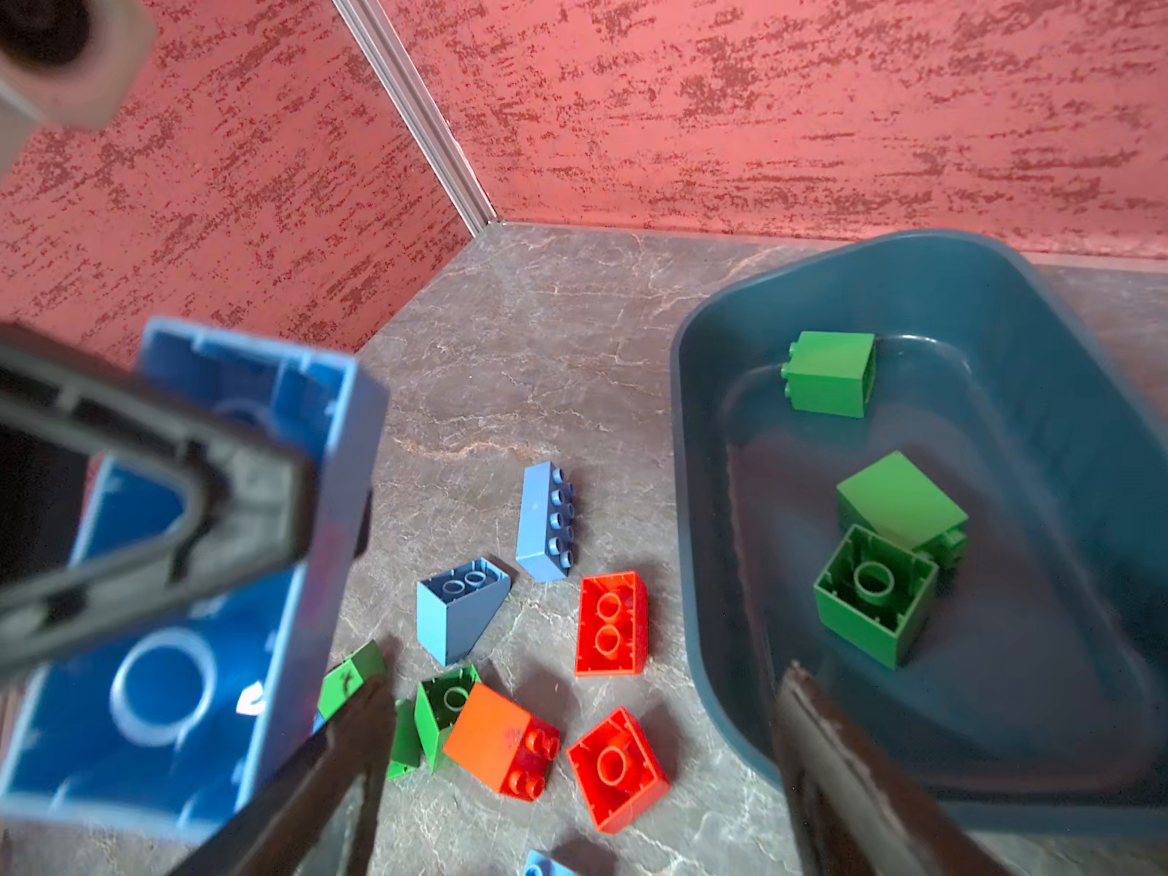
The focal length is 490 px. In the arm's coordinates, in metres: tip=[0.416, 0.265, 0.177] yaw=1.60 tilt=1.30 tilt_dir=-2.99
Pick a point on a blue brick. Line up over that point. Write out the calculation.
Blue brick: at (188, 684)
Where the gripper would land: (737, 843)
Offset right in the picture ≈ -0.042 m
Offset up in the picture ≈ -0.005 m (as if seen from straight overhead; perspective puts the point's pixel above the landing spot)
Picture right, in the arm's axes = (cos(yaw), sin(yaw)) = (cos(1.60), sin(1.60)) = (-0.029, 1.000)
Picture up, in the arm's axes = (-sin(yaw), cos(yaw)) = (-1.000, -0.029)
Move = offset right * picture right + offset up * picture up = -0.042 * (-0.029, 1.000) + (-0.005) * (-1.000, -0.029) = (0.006, -0.042) m
Goal = tip + move = (0.416, 0.265) + (0.006, -0.042) = (0.422, 0.223) m
Distance to move = sqrt(0.006^2 + (-0.042)^2) = 0.042 m
Lined up before the move (within 0.02 m)? 0.042 >= 0.02, so no
